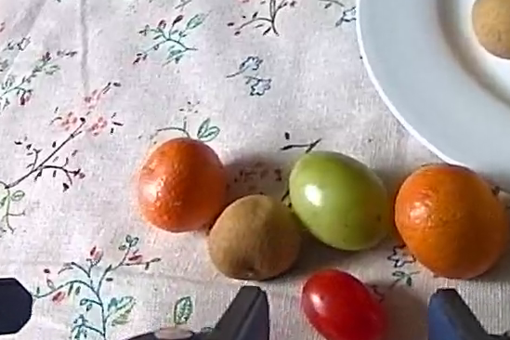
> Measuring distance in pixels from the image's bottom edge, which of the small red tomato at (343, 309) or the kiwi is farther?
the kiwi
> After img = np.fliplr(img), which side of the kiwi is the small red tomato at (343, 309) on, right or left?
left
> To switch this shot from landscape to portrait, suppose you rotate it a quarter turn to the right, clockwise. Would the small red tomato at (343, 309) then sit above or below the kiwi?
below
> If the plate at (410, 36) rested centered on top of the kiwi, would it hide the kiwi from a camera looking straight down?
yes
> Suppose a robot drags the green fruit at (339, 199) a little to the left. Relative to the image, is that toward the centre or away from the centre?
toward the centre
